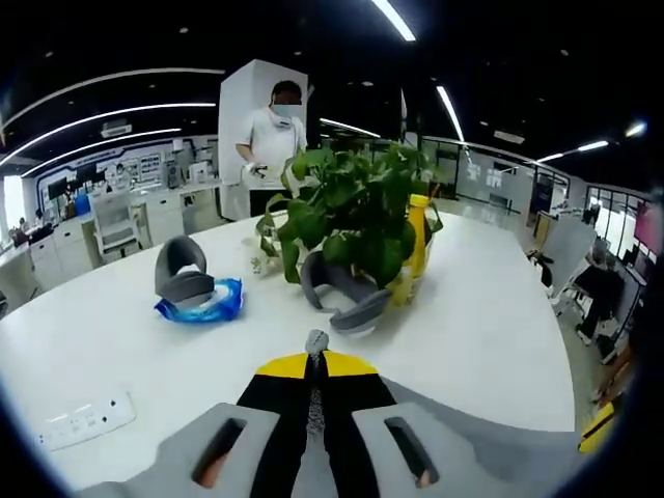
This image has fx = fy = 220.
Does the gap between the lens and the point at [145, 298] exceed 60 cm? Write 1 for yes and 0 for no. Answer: 0
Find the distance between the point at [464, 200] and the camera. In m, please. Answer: About 5.551 m.
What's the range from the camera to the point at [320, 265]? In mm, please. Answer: About 413 mm.
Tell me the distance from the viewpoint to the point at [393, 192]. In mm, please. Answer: About 328 mm.
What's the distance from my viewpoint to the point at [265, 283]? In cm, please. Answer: About 46.6 cm.
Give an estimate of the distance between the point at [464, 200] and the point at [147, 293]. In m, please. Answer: About 7.146 m.
